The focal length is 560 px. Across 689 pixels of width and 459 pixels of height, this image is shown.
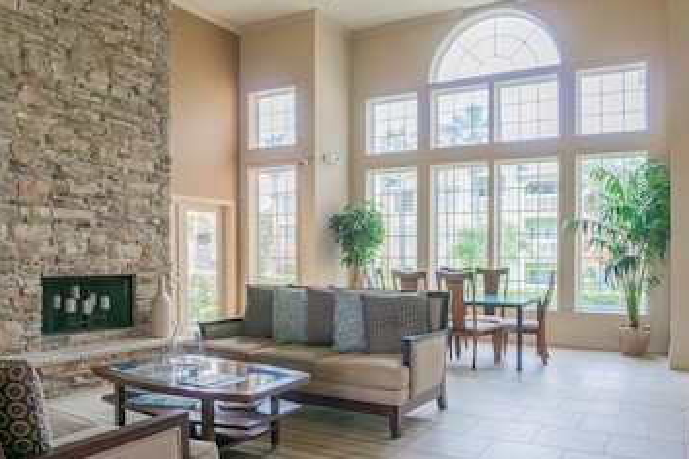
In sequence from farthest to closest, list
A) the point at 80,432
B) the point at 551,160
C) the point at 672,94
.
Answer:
the point at 551,160, the point at 672,94, the point at 80,432

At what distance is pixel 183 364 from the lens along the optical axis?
3.72 metres

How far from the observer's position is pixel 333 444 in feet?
11.9

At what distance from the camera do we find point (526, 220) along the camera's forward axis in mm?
7644

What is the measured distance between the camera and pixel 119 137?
6014mm

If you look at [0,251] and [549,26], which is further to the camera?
[549,26]

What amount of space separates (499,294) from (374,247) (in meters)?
2.06

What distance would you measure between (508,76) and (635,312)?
358 centimetres

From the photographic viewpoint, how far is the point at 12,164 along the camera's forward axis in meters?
5.06

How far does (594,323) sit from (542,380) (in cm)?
218

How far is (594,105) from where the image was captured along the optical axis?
23.8 ft

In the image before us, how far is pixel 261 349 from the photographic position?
4.50 meters

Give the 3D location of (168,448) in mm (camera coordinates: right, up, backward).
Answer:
(-646, -813, -2043)

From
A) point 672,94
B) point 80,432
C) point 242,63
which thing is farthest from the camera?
point 242,63

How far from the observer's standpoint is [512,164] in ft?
25.6

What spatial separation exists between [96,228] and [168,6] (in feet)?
9.04

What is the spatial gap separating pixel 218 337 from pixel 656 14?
639 cm

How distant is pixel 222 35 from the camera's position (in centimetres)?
868

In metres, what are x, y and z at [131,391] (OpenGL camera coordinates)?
(-1.60, -1.24, -4.23)

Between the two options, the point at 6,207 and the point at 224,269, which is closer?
the point at 6,207

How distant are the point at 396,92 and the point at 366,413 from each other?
5915mm

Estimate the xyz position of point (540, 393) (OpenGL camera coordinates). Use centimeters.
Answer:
(173, -146, -475)

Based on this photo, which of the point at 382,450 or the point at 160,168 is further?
the point at 160,168
